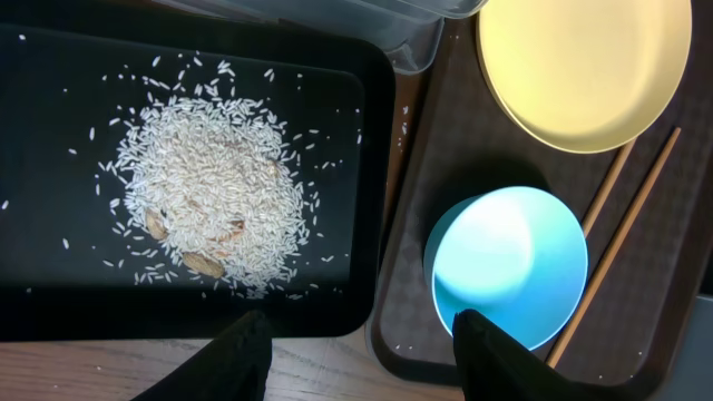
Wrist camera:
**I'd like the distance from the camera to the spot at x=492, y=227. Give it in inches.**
11.2 inches

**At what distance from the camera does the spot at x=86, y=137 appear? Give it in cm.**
22.5 centimeters

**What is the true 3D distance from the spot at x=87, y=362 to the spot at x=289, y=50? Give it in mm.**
249 millimeters

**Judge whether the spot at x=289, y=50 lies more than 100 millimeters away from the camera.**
Yes

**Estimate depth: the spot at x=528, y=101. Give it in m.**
0.284 meters

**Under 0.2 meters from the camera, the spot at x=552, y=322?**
No

